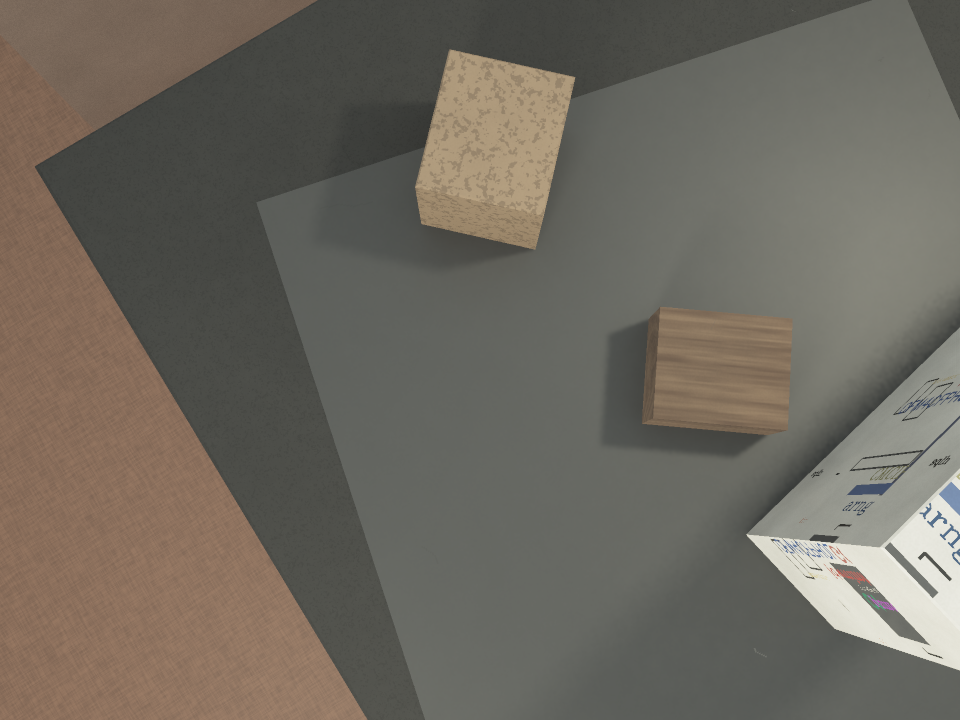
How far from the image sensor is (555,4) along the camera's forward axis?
52.5 centimetres

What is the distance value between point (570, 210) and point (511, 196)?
0.07 m

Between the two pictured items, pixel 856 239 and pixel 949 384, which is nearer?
pixel 949 384

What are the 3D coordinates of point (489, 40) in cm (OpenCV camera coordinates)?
(0.5, -16.6, 52.1)

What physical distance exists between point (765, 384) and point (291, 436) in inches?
8.97

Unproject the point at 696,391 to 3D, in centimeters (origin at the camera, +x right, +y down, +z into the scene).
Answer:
(10.0, 1.5, 46.4)

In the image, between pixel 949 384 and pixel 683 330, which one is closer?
pixel 949 384

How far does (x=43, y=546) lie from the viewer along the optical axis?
138.6 cm

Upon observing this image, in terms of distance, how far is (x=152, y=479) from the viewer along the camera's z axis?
4.596 feet

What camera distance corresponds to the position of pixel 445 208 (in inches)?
18.47

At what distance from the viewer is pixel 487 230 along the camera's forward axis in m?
0.49

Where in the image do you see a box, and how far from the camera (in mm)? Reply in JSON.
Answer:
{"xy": [492, 148], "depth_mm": 449}

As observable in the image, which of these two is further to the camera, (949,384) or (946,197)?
(946,197)

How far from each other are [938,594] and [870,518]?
0.134 feet

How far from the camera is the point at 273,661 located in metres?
1.37

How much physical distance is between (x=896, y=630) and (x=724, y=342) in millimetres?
146

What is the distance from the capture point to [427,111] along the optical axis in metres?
0.52

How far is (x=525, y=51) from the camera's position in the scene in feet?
1.71
